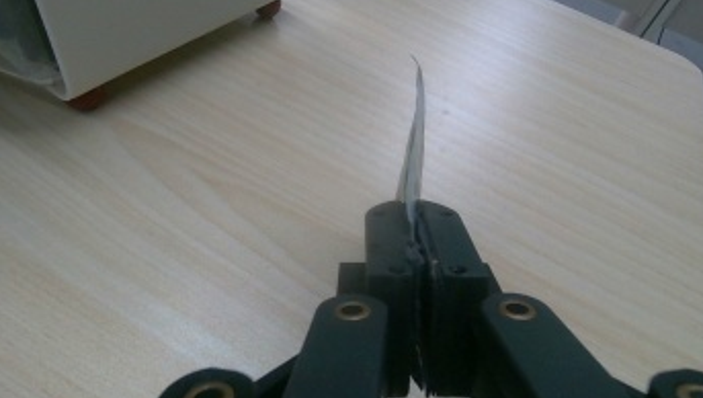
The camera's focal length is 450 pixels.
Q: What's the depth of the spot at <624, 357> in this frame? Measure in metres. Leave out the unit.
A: 0.165
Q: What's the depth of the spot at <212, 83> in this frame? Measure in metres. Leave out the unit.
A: 0.224
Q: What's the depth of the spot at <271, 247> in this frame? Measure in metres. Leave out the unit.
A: 0.169
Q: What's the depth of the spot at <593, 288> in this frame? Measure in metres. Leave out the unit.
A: 0.184
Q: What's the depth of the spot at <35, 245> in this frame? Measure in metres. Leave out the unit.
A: 0.152
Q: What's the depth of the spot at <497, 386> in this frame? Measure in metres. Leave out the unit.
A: 0.066
